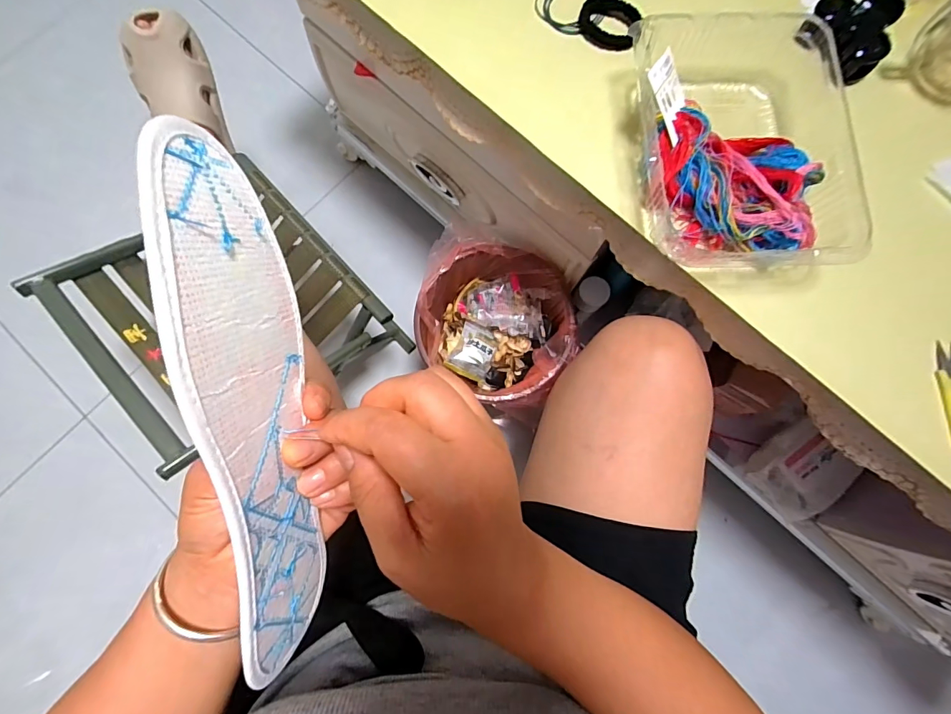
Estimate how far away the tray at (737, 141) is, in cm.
37.2
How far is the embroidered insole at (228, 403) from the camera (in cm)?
18.6
